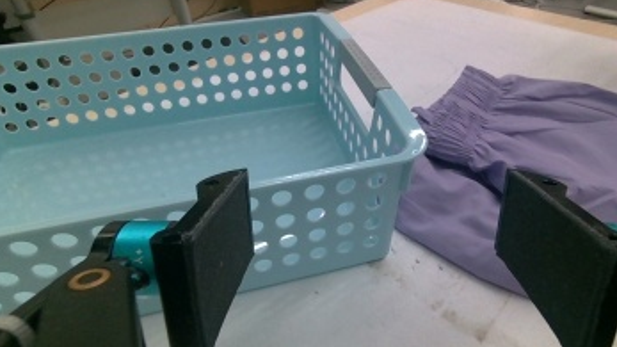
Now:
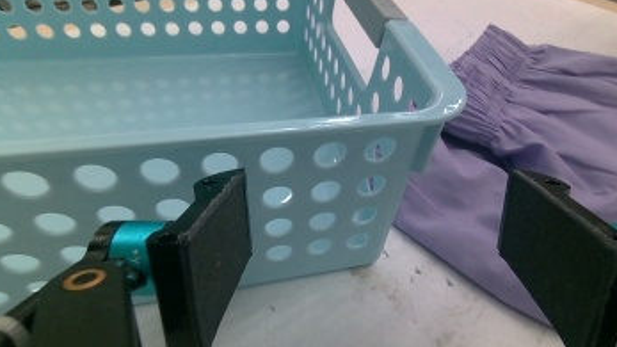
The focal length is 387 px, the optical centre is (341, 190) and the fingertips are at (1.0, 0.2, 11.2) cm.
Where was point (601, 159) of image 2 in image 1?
[552, 167]
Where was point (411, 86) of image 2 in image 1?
[395, 136]
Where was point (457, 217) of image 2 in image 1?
[444, 221]
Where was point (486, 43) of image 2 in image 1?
[463, 82]
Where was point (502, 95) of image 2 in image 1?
[478, 123]
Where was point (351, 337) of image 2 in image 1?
[371, 307]
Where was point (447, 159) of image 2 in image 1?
[433, 178]
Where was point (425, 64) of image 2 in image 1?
[402, 122]
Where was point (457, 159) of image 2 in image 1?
[442, 177]
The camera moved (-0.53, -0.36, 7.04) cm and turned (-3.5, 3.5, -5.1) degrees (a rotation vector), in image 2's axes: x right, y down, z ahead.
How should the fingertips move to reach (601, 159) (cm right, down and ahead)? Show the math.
Same point in image 1: (552, 167)
Lens distortion: small
Corrected for the turn = (552, 167) rotated by (3.5, -3.5, 5.1) degrees = (525, 162)
Shift in x = 525 - 601 = -76 px
Pixels from centre = 525 - 341 = 184 px
Depth = (focal length * move right - pixels from centre * move ahead) / shift = (387 * (-0.53) - 184 * 7.04) / (-76) = (-205.11 - 1295.36) / (-76) = -1500.47 / (-76) = 19.7 cm
Right of the camera ~ 13.4 cm
Down from the camera ~ -1.6 cm
From the fingertips = (right, down, depth) - fingertips = (13.4, -1.6, 19.7) - (1.0, 0.2, 11.2) = (12.4, -1.8, 8.5) cm
Would closing now pinch that exact spot? no
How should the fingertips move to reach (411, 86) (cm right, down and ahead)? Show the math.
Same point in image 1: (395, 136)
Lens distortion: small
Corrected for the turn = (395, 136) rotated by (3.5, -3.5, 5.1) degrees = (377, 116)
Shift in x = 377 - 411 = -34 px
Pixels from centre = 377 - 341 = 36 px
Depth = (focal length * move right - pixels from centre * move ahead) / shift = (387 * (-0.53) - 36 * 7.04) / (-34) = (-205.11 - 253.44) / (-34) = -458.55 / (-34) = 13.5 cm
Right of the camera = (x - centre x) * depth / focal length = (411 - 341) * 13.5 / 387 = 2.4 cm
Down from the camera = (y - centre y) * depth / focal length = (86 - 190) * 13.5 / 387 = -3.6 cm
From the fingertips = (right, down, depth) - fingertips = (2.4, -3.6, 13.5) - (1.0, 0.2, 11.2) = (1.4, -3.8, 2.3) cm
Would closing now pinch that exact spot? no
